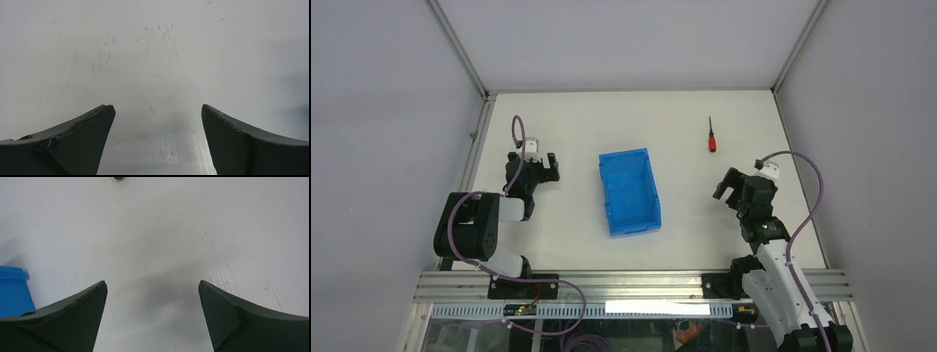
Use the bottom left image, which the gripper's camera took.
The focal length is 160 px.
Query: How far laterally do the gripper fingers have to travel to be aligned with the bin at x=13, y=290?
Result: Roughly 23.7 cm to the left for the bin at x=13, y=290.
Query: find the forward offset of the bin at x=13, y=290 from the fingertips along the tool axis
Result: Roughly 5.4 cm.
